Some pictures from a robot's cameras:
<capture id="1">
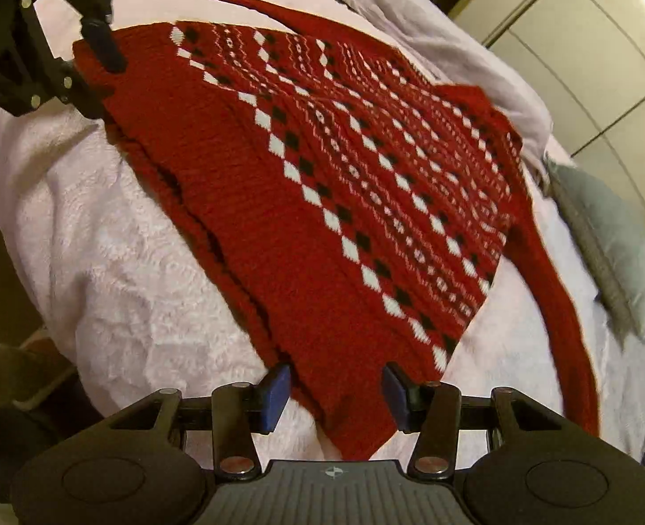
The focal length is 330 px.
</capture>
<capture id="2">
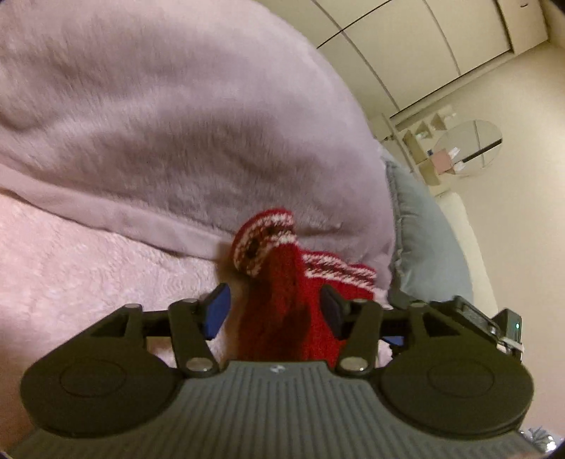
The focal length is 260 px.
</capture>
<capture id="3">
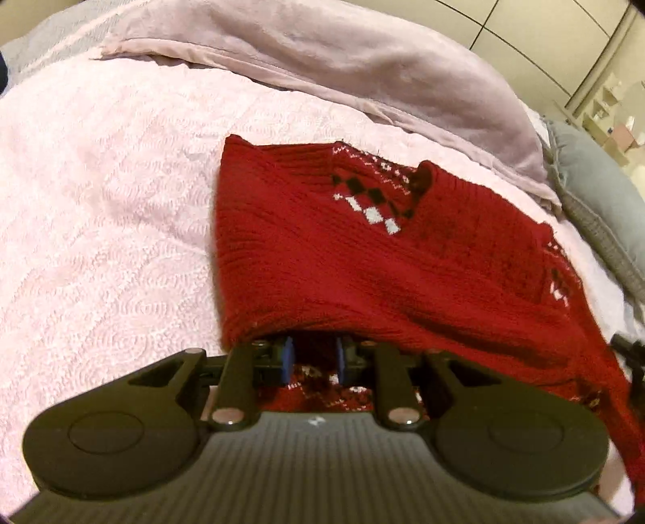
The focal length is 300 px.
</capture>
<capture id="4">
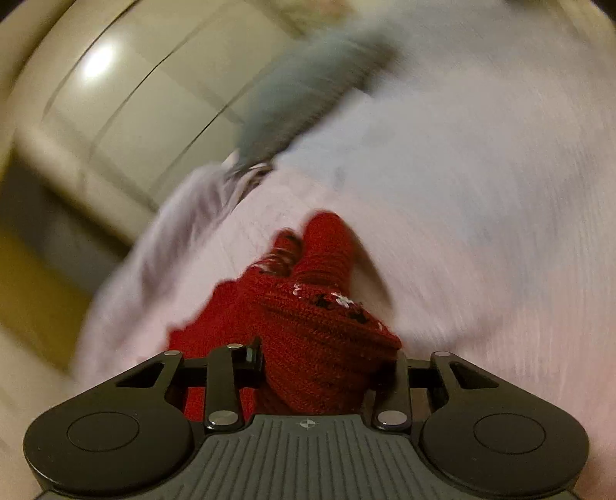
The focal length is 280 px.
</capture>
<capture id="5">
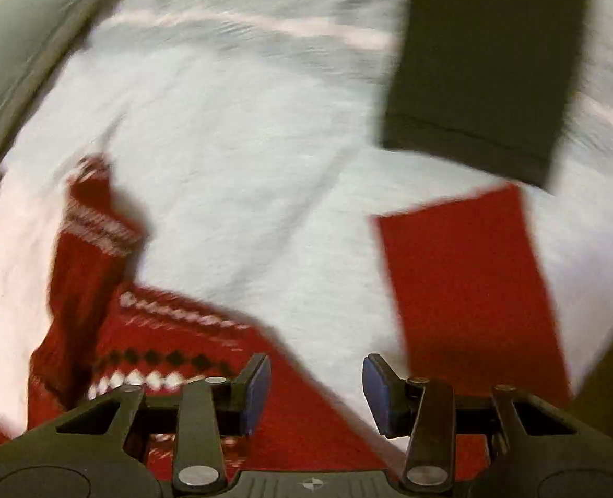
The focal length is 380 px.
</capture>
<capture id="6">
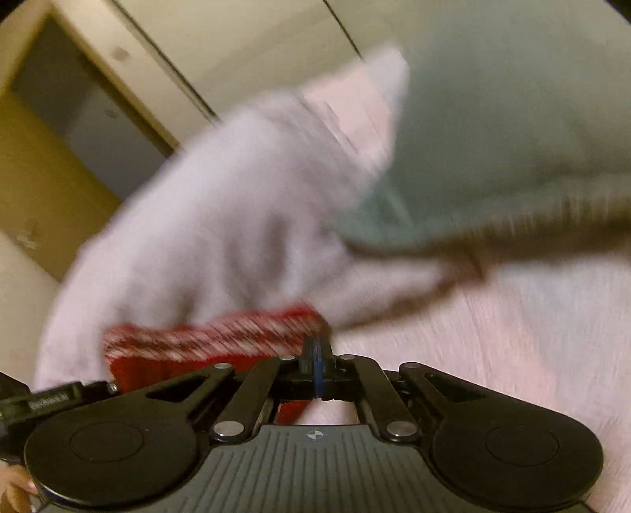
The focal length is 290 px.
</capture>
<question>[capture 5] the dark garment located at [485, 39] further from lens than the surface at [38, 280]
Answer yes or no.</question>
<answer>no</answer>
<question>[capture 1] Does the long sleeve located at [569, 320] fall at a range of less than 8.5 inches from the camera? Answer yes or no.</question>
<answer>no</answer>
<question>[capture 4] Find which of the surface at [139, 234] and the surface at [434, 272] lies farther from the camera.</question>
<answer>I think the surface at [139, 234].</answer>
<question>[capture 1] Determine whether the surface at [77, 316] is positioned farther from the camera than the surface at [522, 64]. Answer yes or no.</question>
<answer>no</answer>
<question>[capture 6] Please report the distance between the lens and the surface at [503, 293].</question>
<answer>Close to 5.5 inches.</answer>
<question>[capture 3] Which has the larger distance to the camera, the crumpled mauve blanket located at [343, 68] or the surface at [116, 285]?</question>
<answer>The crumpled mauve blanket located at [343, 68], I'd say.</answer>
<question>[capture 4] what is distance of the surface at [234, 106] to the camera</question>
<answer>It's 73.9 inches away.</answer>
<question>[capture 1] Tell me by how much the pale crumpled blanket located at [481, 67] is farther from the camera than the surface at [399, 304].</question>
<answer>My estimate is 16.0 inches.</answer>
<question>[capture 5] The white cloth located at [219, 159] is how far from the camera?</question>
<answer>Estimated at 12.4 inches.</answer>
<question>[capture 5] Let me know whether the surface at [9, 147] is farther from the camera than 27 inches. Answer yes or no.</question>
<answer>no</answer>
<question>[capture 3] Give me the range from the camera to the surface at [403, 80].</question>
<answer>Maybe 12.1 inches.</answer>
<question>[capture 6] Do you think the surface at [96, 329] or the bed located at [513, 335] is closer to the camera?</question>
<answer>The bed located at [513, 335] is the nearer one.</answer>
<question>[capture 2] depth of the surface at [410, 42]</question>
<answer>It's roughly 47.1 inches from the lens.</answer>
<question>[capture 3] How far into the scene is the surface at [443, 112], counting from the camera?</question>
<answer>Approximately 13.1 inches.</answer>
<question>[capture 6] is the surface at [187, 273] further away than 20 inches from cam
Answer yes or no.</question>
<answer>no</answer>
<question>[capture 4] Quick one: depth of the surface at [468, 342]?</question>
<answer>Maybe 5.9 inches.</answer>
